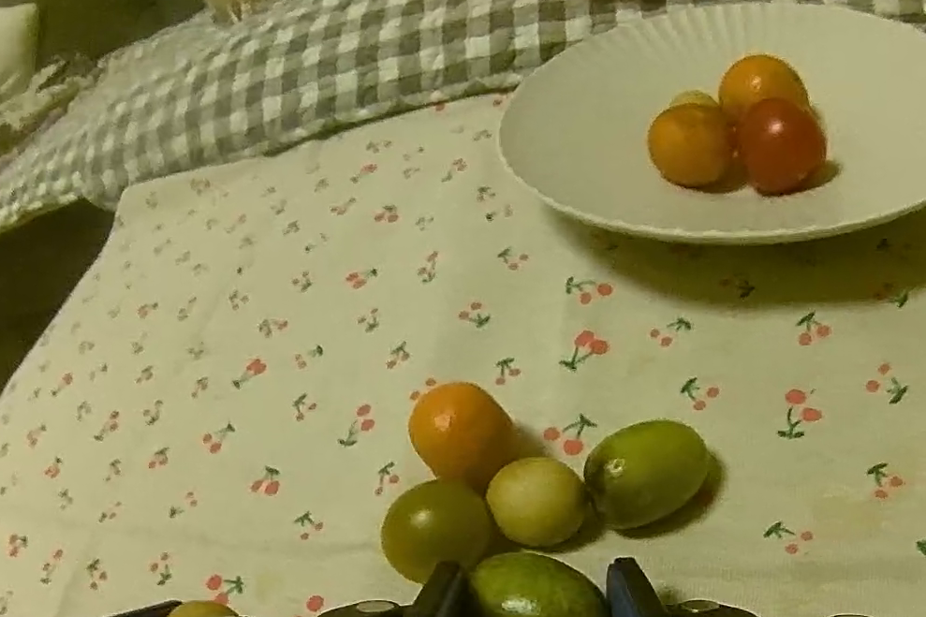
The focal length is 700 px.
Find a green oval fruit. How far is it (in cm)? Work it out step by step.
Pixel: (442, 520)
Endpoints: (382, 546), (487, 512)
Size in the image = √((487 - 382)² + (546 - 512)²) = 110 px
True size ≈ 3.0 cm
Distance = focal length · true size / size in the image = 700 · 3.0 / 110 = 19.1 cm
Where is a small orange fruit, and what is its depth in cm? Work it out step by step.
Pixel: (457, 426)
Endpoints: (419, 398), (500, 467)
Size in the image = √((500 - 419)² + (467 - 398)²) = 106 px
True size ≈ 3.1 cm
Distance = focal length · true size / size in the image = 700 · 3.1 / 106 = 20.5 cm
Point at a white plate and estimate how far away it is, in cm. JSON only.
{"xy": [904, 110], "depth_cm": 25.1}
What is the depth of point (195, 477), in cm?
25.4
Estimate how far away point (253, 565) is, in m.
0.22
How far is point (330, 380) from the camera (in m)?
0.27
